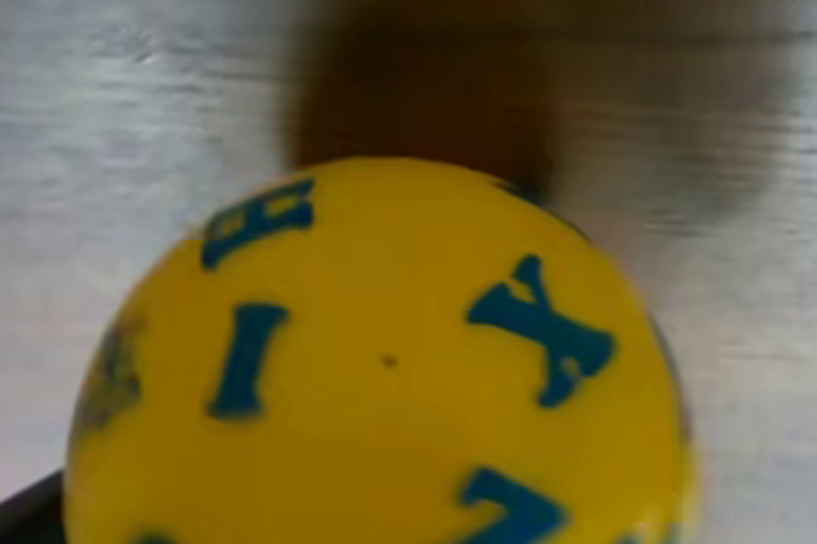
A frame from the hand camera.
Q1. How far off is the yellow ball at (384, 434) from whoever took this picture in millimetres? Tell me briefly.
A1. Roughly 59 mm from the viewpoint.

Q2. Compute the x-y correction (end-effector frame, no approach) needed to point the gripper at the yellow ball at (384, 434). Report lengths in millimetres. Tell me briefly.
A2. Jog 9 mm left and 30 mm up.

